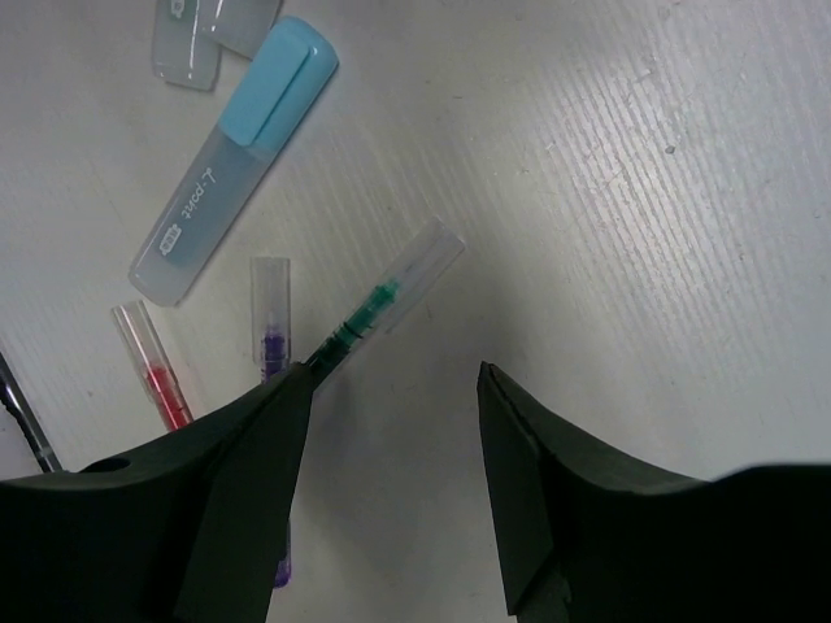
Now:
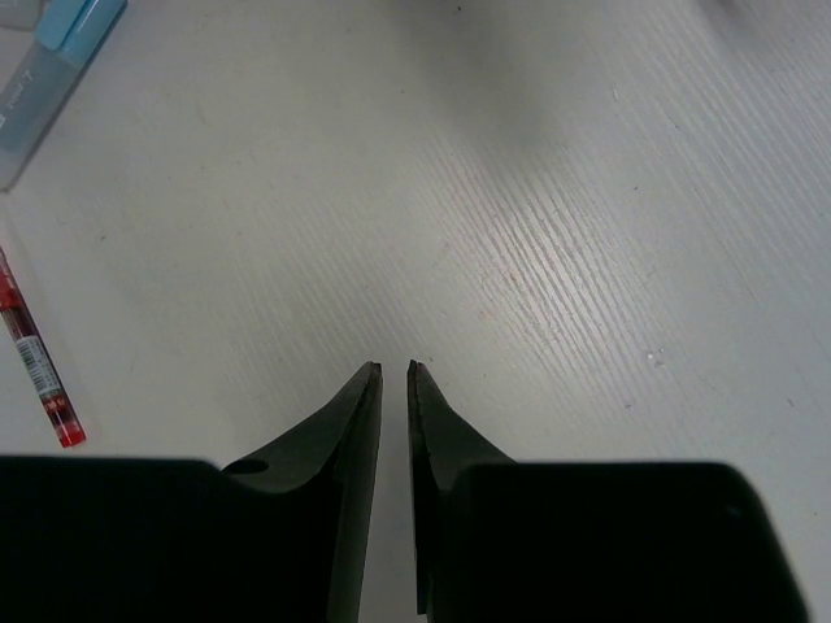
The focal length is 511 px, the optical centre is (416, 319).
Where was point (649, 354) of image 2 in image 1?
out of view
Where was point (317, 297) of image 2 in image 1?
hidden
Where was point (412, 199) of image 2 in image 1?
[722, 412]
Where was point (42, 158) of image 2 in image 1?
[218, 270]
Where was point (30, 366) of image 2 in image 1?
hidden
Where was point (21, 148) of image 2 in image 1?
[196, 262]
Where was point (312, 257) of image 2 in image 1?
hidden
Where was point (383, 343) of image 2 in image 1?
hidden
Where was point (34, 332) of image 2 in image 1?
hidden
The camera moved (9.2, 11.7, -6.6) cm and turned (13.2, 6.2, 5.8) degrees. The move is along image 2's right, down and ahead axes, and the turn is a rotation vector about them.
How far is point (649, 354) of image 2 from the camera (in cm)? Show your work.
In image 1: out of view, so can't triangulate
Estimated depth ≈ 22.5 cm
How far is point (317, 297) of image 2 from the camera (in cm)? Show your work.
In image 1: hidden, so can't triangulate
Estimated depth ≈ 24.1 cm
